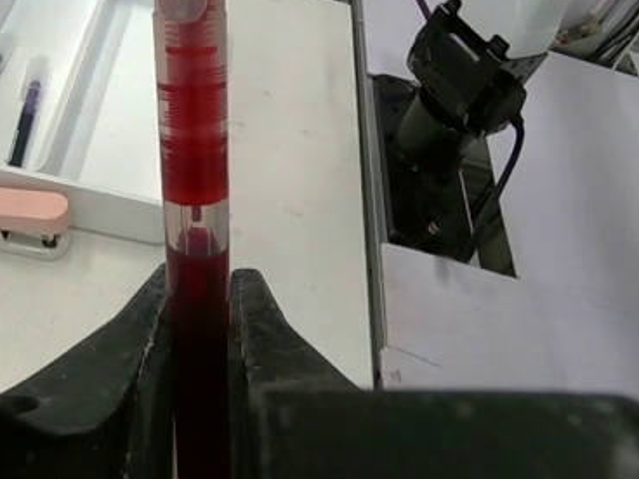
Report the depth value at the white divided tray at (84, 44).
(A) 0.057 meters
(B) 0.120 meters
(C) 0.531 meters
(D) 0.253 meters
(C) 0.531 meters

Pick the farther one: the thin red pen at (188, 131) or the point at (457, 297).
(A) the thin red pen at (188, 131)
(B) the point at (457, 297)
(B) the point at (457, 297)

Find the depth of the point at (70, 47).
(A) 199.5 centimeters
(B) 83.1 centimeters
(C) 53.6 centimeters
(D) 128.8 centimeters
(C) 53.6 centimeters

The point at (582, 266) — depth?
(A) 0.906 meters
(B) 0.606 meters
(B) 0.606 meters

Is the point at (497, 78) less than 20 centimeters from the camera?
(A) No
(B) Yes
(A) No

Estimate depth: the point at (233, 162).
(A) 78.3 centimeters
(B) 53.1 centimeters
(B) 53.1 centimeters

